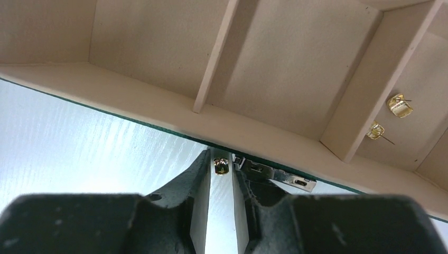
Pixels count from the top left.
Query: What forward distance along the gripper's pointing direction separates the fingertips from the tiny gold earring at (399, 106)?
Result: Approx. 1.5 cm.
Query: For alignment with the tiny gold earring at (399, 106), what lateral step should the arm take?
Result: Right 10.8 cm.
